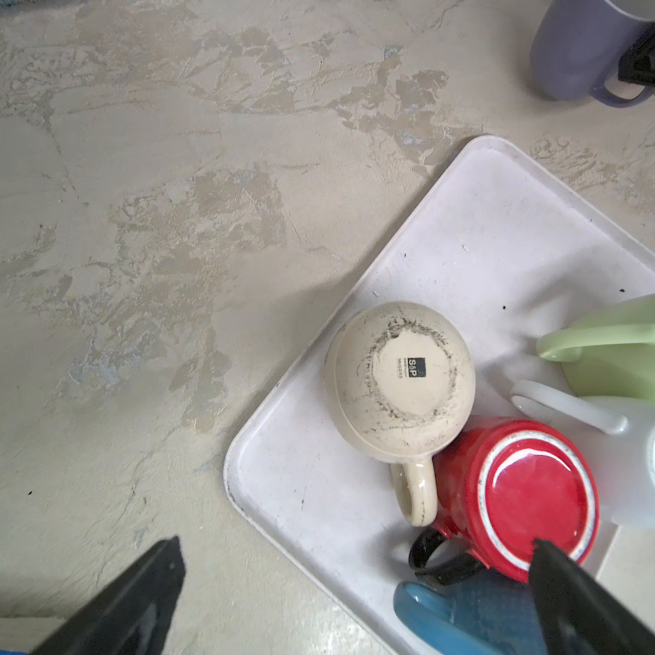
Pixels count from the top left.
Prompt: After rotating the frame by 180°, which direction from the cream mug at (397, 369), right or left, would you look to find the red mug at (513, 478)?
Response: Left

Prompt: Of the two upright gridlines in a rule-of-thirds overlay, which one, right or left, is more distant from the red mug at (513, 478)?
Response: Left

